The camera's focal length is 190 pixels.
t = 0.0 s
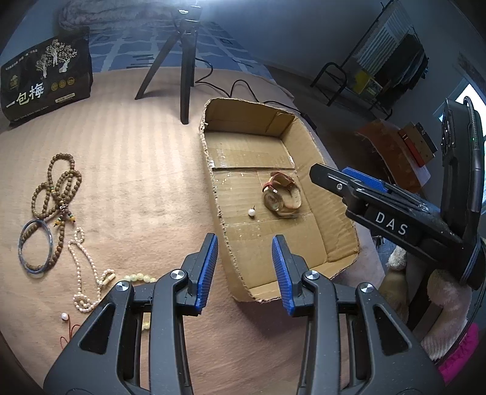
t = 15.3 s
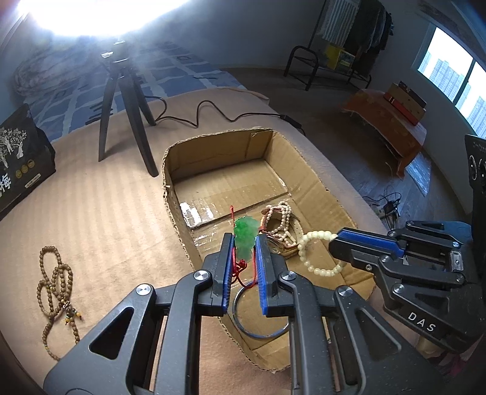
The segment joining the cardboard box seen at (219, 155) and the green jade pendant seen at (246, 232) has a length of 16.7 cm.
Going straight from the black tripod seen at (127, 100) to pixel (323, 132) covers 111.6 cm.
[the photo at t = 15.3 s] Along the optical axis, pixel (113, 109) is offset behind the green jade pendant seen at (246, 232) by 24.0 cm.
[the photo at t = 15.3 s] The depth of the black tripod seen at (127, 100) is 19.1 cm.
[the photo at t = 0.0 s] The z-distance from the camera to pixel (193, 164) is 25.3 cm.
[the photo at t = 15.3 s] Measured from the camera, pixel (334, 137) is 105.5 cm away.
